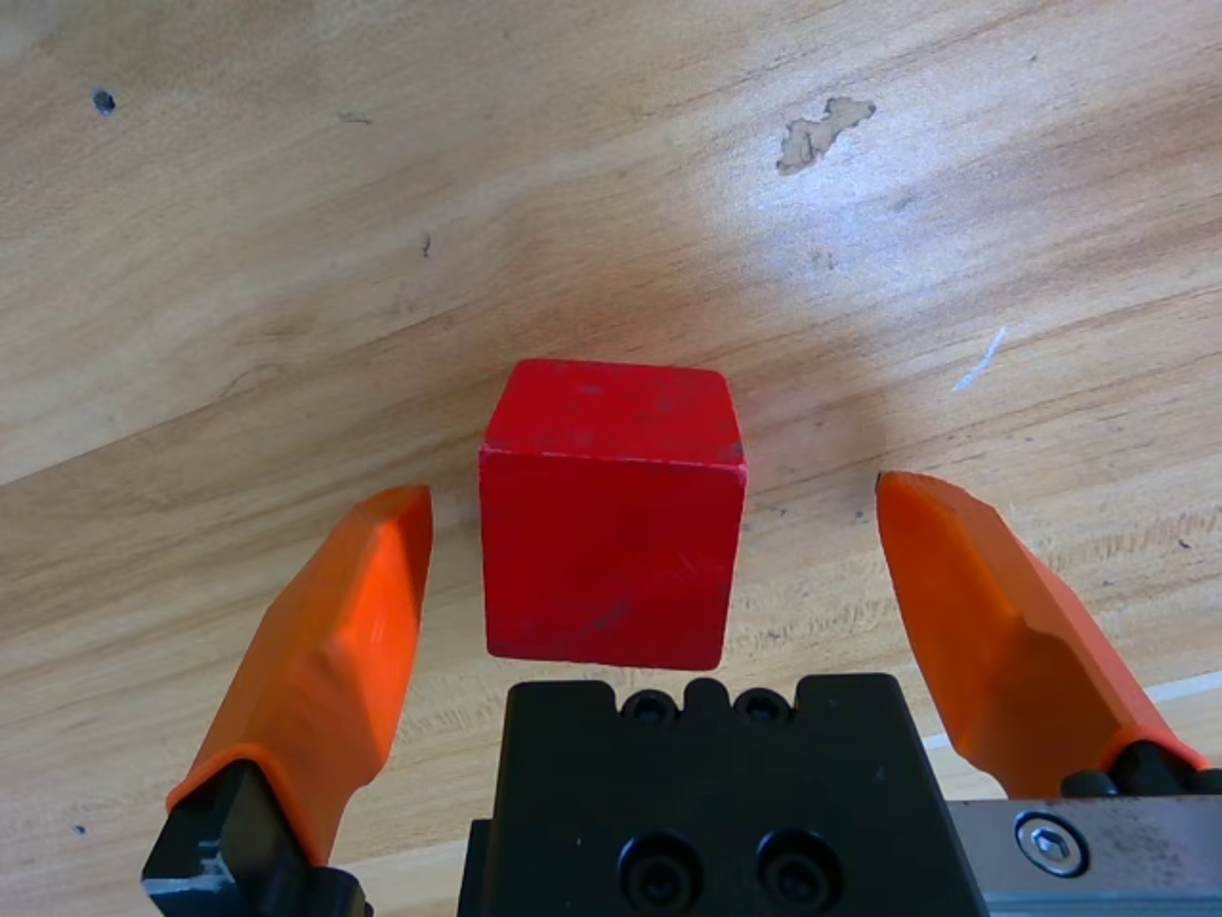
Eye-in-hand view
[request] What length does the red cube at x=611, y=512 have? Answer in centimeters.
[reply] About 5 cm.
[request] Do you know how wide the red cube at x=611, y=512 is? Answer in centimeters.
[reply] About 4 cm.
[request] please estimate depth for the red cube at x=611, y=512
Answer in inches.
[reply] About 4 in.
